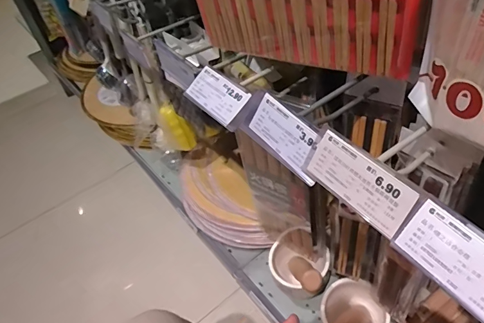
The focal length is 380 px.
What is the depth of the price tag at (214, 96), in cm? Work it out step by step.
Edge pixels: (195, 77), (239, 112)
Actual size ≈ 6.0 cm
Apparent size = √((239 - 195)² + (112 - 77)²) = 56 px
Depth = focal length × actual size / apparent size = 380 × 6.0 / 56 = 40.7 cm
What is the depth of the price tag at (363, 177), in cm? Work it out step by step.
Edge pixels: (315, 150), (406, 217)
Actual size ≈ 8.7 cm
Apparent size = √((406 - 315)² + (217 - 150)²) = 113 px
Depth = focal length × actual size / apparent size = 380 × 8.7 / 113 = 29.3 cm
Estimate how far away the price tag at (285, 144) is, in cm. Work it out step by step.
Edge pixels: (248, 124), (315, 182)
Actual size ≈ 8.0 cm
Apparent size = √((315 - 248)² + (182 - 124)²) = 89 px
Depth = focal length × actual size / apparent size = 380 × 8.0 / 89 = 34.2 cm
